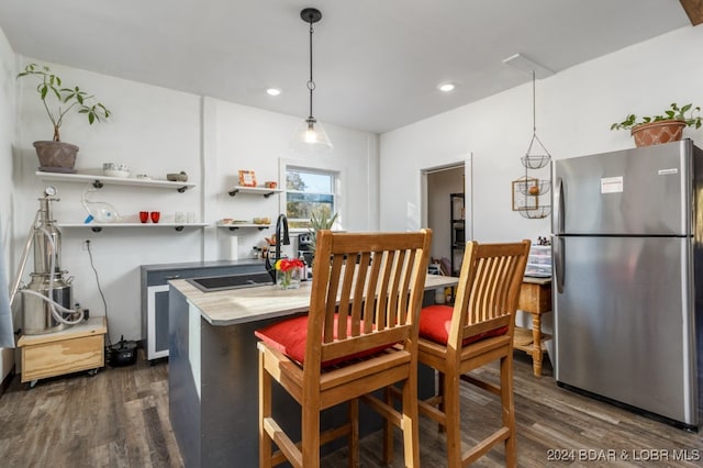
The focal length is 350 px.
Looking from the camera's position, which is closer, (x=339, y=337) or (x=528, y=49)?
(x=339, y=337)

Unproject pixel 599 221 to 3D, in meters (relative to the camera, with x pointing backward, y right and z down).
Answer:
(-2.30, 1.65, -0.08)

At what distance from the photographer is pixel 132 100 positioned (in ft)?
11.0

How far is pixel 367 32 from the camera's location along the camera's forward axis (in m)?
2.51

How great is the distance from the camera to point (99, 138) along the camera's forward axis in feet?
10.5

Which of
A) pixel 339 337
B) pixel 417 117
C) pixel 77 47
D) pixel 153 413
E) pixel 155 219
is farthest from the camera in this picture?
pixel 417 117

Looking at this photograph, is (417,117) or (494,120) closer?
(494,120)

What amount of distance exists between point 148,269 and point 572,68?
13.5 feet

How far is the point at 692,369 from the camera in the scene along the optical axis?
196cm

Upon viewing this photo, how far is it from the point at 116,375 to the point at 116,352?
0.70 feet

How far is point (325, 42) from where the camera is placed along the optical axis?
263 cm

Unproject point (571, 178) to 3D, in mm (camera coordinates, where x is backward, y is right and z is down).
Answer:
(-2441, 1558, -392)

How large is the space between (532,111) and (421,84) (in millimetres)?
1109

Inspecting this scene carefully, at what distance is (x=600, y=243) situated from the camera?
2.30 m

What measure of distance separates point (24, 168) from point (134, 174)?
78cm

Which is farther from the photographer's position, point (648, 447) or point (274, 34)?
point (274, 34)

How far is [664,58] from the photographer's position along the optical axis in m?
2.57

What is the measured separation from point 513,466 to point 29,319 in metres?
3.42

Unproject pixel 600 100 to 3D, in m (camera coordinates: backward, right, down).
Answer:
(-2.90, 2.09, -1.12)

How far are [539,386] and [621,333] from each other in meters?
0.71

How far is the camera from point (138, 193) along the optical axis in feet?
11.1

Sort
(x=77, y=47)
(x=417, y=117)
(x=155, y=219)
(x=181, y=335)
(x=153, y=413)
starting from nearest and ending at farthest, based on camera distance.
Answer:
(x=181, y=335) → (x=153, y=413) → (x=77, y=47) → (x=155, y=219) → (x=417, y=117)

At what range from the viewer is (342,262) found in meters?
1.08
